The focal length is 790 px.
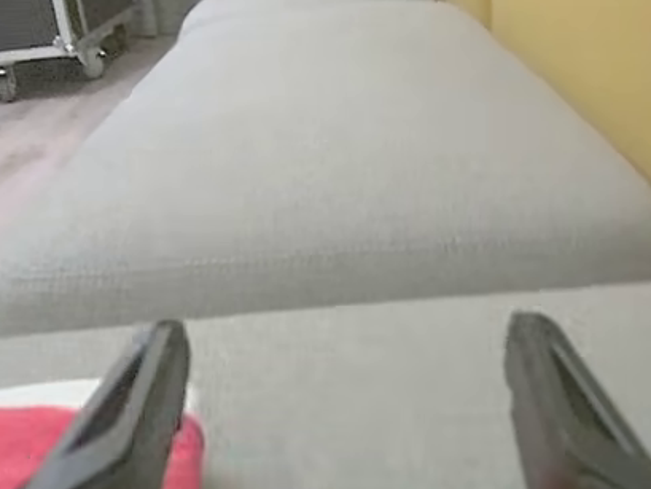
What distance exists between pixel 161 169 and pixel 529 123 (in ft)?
1.11

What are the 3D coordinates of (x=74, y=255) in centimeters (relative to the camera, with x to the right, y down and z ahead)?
(-18.7, 0.9, 58.9)

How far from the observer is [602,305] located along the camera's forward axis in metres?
0.41

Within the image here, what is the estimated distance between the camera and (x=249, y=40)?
1.14 m

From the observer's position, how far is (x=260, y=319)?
16.06 inches

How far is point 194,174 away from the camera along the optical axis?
655 mm

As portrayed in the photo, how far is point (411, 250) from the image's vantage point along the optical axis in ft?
1.86

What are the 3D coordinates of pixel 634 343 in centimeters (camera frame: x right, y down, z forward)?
(14.5, 4.6, 36.5)

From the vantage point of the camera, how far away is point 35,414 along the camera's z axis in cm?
25.7

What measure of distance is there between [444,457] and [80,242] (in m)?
0.40

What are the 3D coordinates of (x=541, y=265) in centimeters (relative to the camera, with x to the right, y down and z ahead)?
(15.6, 1.5, 56.3)

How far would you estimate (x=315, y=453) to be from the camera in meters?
0.29

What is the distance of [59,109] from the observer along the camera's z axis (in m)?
2.43

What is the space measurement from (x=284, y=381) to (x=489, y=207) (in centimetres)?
29.1

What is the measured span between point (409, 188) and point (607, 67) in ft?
1.11

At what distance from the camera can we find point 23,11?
2.47 metres

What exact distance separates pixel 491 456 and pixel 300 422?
0.248ft
